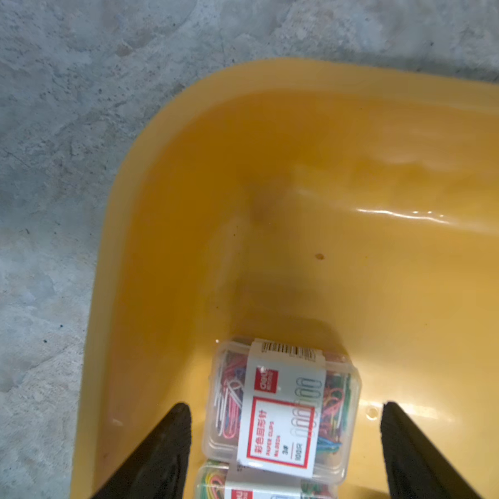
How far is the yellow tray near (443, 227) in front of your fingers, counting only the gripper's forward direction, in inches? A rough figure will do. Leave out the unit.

3

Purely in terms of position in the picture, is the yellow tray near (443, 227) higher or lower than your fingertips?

higher

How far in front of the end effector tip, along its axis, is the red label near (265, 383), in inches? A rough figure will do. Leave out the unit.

1

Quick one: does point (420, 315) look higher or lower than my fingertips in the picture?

higher

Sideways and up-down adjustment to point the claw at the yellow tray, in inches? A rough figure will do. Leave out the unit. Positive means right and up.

[3, 1]

